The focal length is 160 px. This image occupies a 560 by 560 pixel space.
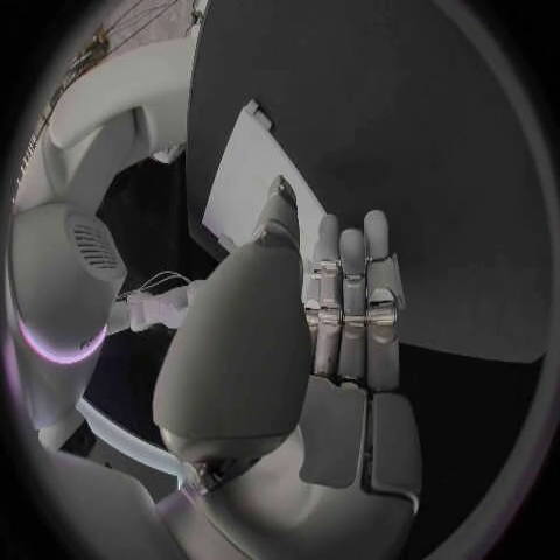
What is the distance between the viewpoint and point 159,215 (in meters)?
1.03

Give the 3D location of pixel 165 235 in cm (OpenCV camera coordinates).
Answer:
(-95.8, -30.4, 106.6)

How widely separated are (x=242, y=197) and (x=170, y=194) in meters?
1.25

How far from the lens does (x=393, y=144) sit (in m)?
0.10

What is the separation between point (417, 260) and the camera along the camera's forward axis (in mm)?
166

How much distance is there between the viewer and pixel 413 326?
0.912 ft

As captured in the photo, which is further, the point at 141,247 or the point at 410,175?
the point at 141,247

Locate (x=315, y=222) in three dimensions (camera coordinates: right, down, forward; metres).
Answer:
(0.047, -0.068, 0.218)

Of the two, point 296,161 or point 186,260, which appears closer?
point 296,161

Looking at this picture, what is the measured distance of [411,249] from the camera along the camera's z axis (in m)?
0.16

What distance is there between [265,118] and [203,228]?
437mm

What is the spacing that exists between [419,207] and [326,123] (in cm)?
11.4

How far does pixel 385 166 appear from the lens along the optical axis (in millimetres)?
114

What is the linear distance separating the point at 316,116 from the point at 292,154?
49 mm

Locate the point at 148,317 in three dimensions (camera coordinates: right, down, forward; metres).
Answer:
(-0.419, 0.091, 0.388)

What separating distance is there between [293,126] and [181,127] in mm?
324

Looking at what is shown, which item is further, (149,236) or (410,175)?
(149,236)

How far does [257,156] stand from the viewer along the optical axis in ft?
0.58

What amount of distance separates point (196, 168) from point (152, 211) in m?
1.19

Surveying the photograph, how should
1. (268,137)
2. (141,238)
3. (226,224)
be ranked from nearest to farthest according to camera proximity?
1. (268,137)
2. (226,224)
3. (141,238)

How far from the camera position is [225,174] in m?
0.23

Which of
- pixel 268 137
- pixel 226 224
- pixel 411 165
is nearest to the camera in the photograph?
pixel 411 165

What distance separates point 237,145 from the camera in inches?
6.76
